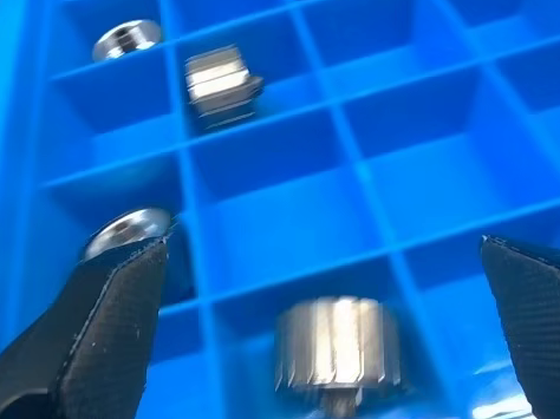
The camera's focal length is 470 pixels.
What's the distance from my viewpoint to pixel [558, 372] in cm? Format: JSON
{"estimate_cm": 7.4}
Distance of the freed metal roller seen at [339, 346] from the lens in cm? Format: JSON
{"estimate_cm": 11.9}
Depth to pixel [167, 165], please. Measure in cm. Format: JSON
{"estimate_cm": 15.6}
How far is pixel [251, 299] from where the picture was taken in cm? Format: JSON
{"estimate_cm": 12.6}
